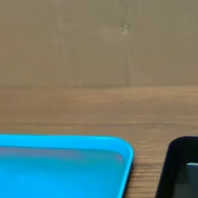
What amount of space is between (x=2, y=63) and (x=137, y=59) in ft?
1.085

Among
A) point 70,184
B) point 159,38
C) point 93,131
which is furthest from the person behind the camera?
point 159,38

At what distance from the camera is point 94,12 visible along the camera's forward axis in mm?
616

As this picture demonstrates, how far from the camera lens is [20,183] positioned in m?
0.408

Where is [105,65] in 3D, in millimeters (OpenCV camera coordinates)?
(15, -73, 658)

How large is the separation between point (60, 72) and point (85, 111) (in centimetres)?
16.0

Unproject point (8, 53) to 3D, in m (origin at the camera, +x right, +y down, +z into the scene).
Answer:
(-0.210, -0.107, 0.722)

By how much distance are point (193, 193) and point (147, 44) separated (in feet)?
1.147

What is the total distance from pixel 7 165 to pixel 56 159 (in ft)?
0.239

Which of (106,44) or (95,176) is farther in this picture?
(106,44)

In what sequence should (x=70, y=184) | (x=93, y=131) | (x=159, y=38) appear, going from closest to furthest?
(x=70, y=184) < (x=93, y=131) < (x=159, y=38)

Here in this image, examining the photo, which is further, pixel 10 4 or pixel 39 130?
pixel 10 4

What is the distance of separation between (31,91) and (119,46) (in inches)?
9.46

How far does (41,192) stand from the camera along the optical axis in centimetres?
38.6

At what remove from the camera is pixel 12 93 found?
726 millimetres

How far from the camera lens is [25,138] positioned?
0.497m

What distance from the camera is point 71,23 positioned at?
2.103 ft

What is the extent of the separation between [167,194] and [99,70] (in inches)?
15.19

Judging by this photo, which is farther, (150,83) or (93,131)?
(150,83)

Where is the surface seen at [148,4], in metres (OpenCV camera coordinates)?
(0.096, -0.183, 0.575)

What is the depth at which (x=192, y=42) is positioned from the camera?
57.8 centimetres

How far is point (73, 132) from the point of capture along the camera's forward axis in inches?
20.30

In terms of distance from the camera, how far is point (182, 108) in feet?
1.746
